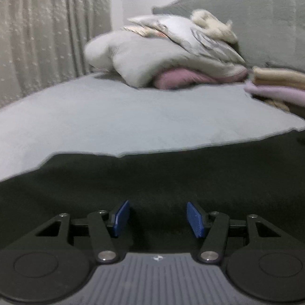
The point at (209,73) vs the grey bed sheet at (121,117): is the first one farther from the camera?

Yes.

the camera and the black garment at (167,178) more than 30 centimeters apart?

No.

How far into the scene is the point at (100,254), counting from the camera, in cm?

Approx. 5.7 centimeters.

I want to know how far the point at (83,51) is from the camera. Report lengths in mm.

Approx. 1945 millimeters.

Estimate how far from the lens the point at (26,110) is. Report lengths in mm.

Approx. 706 millimeters.

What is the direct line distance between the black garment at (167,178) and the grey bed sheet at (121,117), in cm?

Approx. 31.5 centimeters.

